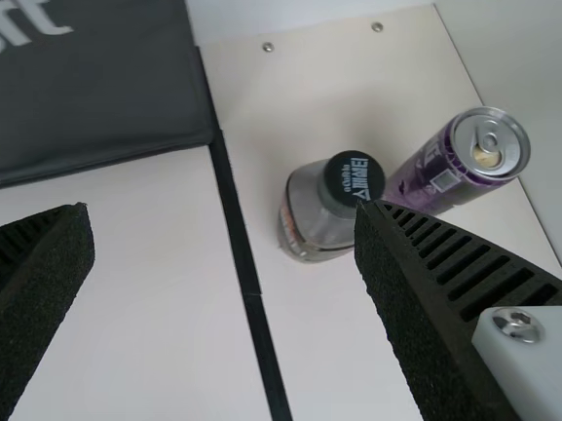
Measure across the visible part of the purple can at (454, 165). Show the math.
Physical span: about 5.4 cm
Edges: (438, 133), (471, 199)
Apparent span = sqrt((471 - 438)^2 + (199 - 133)^2) = 74 px
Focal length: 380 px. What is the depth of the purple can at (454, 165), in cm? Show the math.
Depth = focal length * physical span / apparent span = 380 * 5.4 / 74 = 27.7 cm
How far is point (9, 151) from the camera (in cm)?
34.7
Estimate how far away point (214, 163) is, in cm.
41.1
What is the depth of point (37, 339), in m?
0.08
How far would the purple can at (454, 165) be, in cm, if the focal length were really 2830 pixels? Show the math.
Depth = focal length * physical span / apparent span = 2830 * 5.4 / 74 = 206.5 cm
